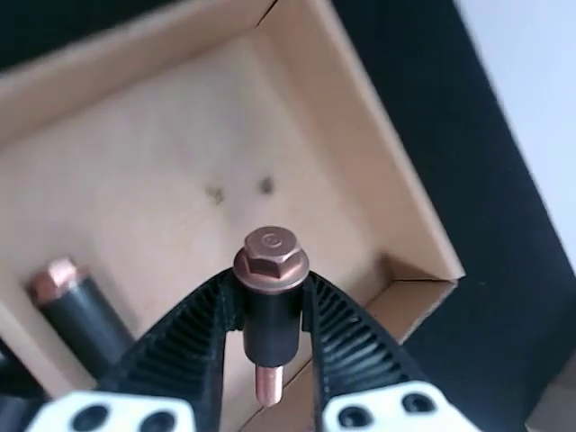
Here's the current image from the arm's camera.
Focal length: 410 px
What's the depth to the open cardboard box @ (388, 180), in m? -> 0.221 metres
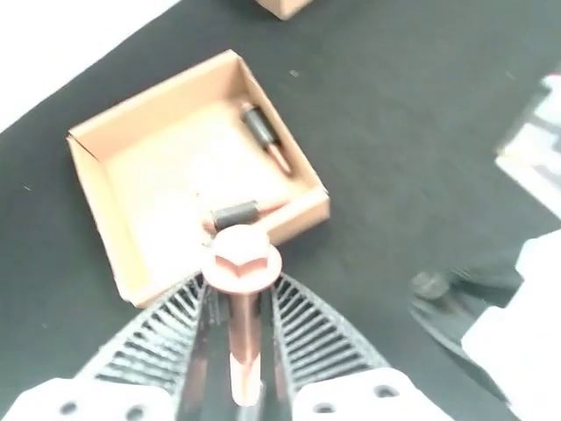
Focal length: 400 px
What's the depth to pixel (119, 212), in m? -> 0.320 metres
